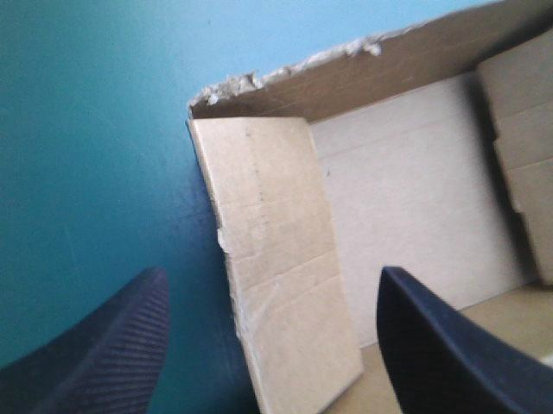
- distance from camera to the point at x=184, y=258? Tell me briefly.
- The range from the camera to the point at x=184, y=258 is 12.2 inches.
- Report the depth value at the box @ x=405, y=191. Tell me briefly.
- The box @ x=405, y=191 lies at roughly 13.1 inches from the camera.
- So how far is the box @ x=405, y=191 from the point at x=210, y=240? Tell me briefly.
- The distance separating the box @ x=405, y=191 and the point at x=210, y=240 is roughly 6.1 inches.
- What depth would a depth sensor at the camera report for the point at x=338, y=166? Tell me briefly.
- Looking through the camera, the point at x=338, y=166 is about 12.8 inches away.
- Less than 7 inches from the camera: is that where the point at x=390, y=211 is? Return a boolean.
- false
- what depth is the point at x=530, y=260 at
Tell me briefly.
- From where the picture was taken, the point at x=530, y=260 is about 13.1 inches away.
